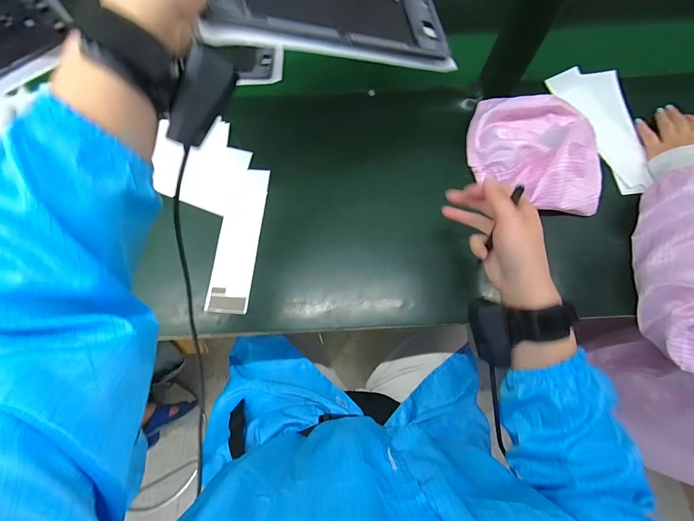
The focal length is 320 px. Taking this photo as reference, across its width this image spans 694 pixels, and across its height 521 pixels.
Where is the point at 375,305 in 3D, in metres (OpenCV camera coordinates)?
(0.038, 0.060, 0.431)

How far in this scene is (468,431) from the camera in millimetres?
491

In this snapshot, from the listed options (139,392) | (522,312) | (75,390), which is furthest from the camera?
(522,312)

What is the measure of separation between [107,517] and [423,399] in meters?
0.422

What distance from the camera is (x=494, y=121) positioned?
0.494 metres

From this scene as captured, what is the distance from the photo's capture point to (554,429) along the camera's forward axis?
1.014 feet

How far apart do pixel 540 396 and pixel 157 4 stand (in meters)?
0.453

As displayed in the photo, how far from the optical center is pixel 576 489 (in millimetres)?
291

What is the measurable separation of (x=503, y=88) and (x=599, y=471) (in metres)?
0.501

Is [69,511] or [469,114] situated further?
[469,114]

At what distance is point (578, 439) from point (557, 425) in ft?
0.059

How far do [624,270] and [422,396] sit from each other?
13.36 inches

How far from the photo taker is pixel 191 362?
1.074 meters

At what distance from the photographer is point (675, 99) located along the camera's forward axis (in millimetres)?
533

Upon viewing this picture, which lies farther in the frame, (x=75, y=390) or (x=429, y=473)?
(x=429, y=473)

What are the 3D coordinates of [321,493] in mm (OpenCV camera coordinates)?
(-19, 172, 236)

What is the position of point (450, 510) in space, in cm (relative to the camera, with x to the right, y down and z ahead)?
(7.2, 17.5, 22.4)

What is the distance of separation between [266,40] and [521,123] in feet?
1.380

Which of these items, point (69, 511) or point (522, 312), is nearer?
point (69, 511)

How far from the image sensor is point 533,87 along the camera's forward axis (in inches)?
21.12

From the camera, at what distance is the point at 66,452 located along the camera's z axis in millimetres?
173

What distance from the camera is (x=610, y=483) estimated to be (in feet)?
0.926

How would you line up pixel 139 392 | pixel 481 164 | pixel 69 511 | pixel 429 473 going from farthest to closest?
pixel 481 164
pixel 429 473
pixel 139 392
pixel 69 511
